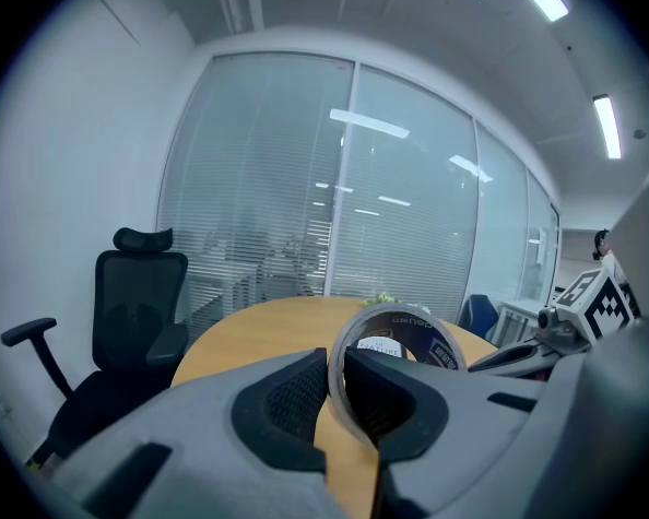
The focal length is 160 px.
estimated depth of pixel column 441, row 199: 92 cm
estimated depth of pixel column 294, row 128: 78 cm
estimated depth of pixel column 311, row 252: 87 cm
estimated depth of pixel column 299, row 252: 87 cm
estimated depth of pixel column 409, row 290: 96 cm
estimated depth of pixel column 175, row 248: 77 cm
